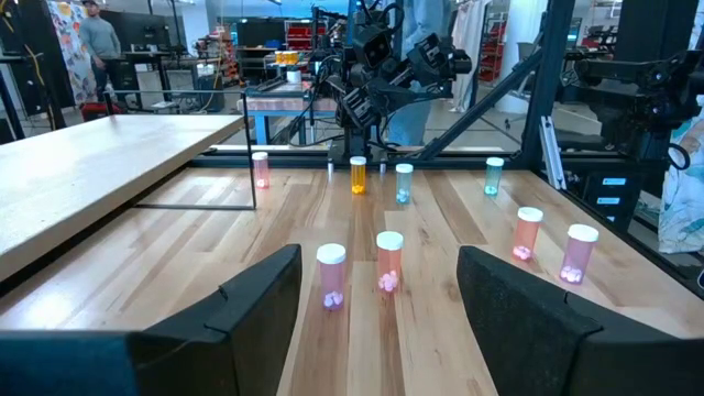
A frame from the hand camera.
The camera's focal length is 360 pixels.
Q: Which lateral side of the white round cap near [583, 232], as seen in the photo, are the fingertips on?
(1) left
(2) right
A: 1
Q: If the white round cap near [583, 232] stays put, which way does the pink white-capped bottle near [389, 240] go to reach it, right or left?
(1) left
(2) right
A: 2
